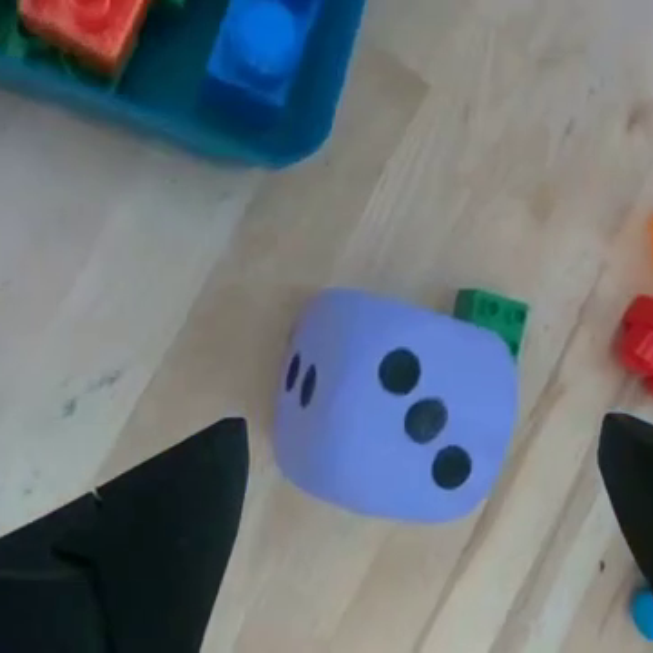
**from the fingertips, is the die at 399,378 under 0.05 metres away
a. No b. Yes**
a

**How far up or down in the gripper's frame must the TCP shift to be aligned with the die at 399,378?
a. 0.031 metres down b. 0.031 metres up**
a

